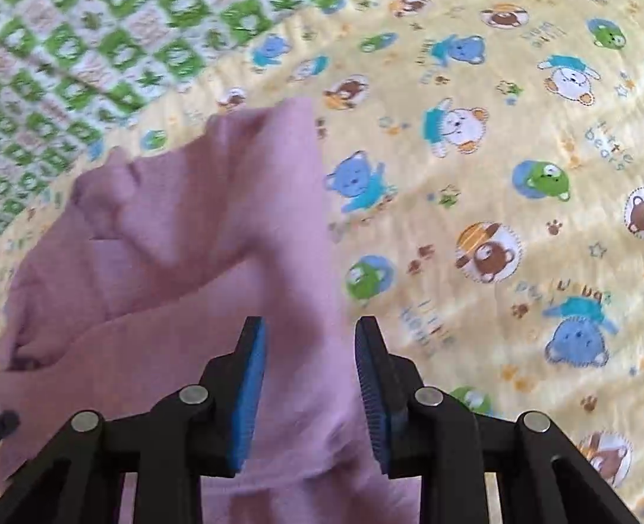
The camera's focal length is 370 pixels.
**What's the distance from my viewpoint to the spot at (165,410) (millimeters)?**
72 mm.

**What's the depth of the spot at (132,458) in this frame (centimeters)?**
6.5 cm.

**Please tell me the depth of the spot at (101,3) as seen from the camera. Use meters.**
0.225 m.

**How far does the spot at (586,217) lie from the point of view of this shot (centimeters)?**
14.4 cm.

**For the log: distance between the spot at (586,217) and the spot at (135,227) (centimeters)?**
29.9 cm.

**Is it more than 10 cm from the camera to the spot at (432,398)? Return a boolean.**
False

